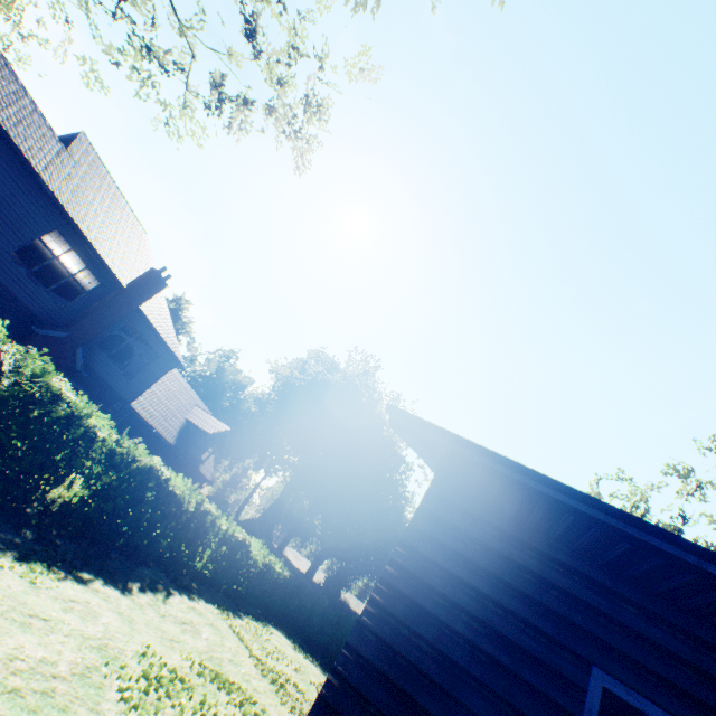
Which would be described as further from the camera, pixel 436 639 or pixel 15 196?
pixel 15 196

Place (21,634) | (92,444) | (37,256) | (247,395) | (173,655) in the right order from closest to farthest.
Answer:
(21,634)
(173,655)
(92,444)
(37,256)
(247,395)

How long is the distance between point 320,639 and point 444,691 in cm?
2264

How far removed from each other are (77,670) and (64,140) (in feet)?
75.4

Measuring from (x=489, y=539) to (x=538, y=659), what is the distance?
1.10 meters

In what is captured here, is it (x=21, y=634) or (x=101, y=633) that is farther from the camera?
(x=101, y=633)

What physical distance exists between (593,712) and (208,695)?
704 centimetres

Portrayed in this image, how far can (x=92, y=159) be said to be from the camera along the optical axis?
59.5 ft

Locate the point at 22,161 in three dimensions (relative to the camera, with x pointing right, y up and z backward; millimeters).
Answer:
(-12043, 7057, -12867)

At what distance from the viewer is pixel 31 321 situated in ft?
48.8

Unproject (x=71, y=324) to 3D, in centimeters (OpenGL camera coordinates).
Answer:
(-1271, 146, -1586)

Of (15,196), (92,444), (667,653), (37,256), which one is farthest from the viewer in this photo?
(37,256)

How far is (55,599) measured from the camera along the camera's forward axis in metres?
6.14

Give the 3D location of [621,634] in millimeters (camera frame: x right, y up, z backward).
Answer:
(2582, -2713, -3508)

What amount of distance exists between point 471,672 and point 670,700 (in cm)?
170

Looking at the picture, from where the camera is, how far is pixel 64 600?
629 centimetres

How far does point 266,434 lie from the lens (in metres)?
57.5

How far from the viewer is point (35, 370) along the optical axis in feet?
24.5

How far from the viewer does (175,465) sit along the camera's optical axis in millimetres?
23969

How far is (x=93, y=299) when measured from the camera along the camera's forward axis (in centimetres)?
1655

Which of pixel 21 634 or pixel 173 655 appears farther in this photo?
pixel 173 655

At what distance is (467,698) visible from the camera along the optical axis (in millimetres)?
3355

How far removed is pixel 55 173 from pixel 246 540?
56.6 feet
